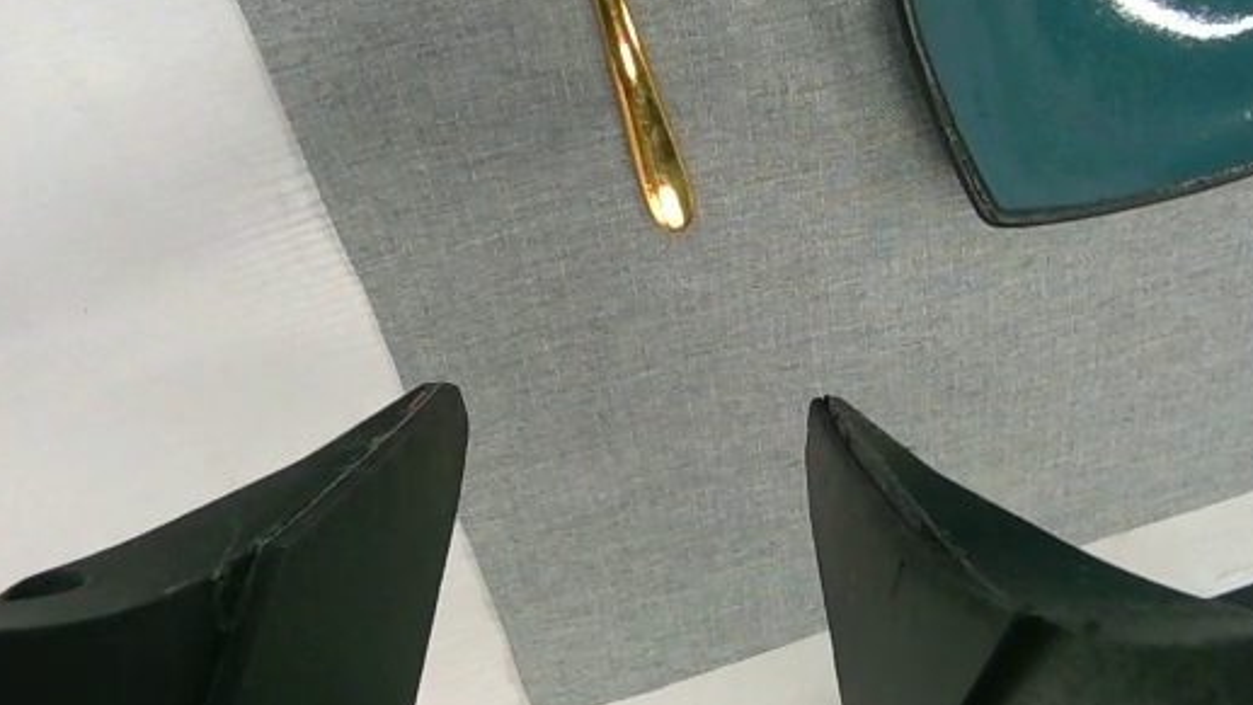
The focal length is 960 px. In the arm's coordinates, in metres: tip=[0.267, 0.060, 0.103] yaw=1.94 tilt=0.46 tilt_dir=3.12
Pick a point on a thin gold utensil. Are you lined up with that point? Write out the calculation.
Thin gold utensil: pixel (650, 136)
Going straight down, the gripper lands at: (577, 209)
Offset right in the picture ≈ 0.018 m
Offset up in the picture ≈ 0.018 m
Picture right, in the arm's axes = (cos(yaw), sin(yaw)) = (cos(1.94), sin(1.94)) = (-0.361, 0.933)
Picture up, in the arm's axes = (-sin(yaw), cos(yaw)) = (-0.933, -0.361)
Move = offset right × picture right + offset up × picture up = 0.018 × (-0.361, 0.933) + 0.018 × (-0.933, -0.361) = (-0.023, 0.010) m
New position = tip + move = (0.267, 0.060) + (-0.023, 0.010) = (0.244, 0.070) m
Distance to move = √((-0.023)² + 0.010²) = 0.025 m
Lined up (within 0.02 m)? 0.025 ≥ 0.02, so no
